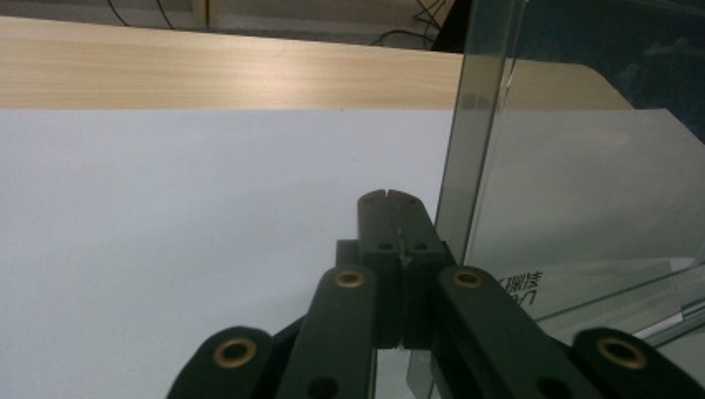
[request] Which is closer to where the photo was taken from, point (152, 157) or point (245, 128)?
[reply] Point (152, 157)
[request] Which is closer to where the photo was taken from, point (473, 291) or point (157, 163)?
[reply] Point (473, 291)
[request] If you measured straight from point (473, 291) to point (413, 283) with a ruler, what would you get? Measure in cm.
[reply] Approx. 1.4 centimetres
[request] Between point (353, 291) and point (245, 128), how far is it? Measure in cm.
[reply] Approx. 15.6 centimetres
